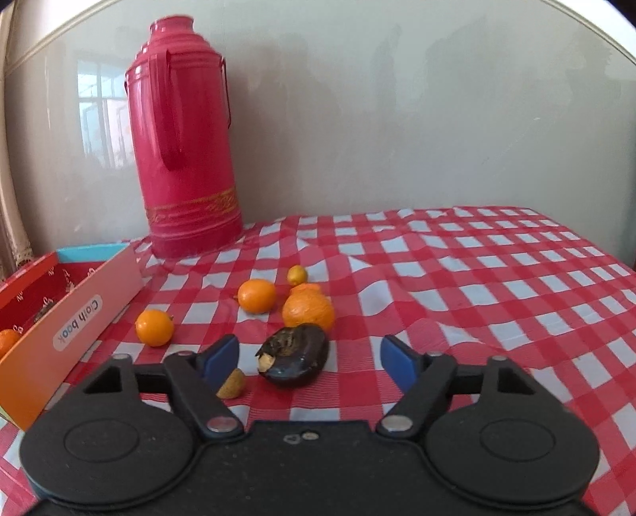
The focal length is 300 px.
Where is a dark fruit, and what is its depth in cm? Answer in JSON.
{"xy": [292, 357], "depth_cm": 17.9}
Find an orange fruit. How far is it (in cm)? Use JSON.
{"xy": [153, 325], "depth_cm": 21.9}
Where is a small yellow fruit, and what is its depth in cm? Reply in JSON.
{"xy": [297, 274], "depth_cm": 29.6}
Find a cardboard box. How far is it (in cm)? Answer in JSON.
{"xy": [91, 282], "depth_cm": 23.1}
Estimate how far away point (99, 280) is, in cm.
24.3
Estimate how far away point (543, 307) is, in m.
0.22
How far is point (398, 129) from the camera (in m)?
0.47
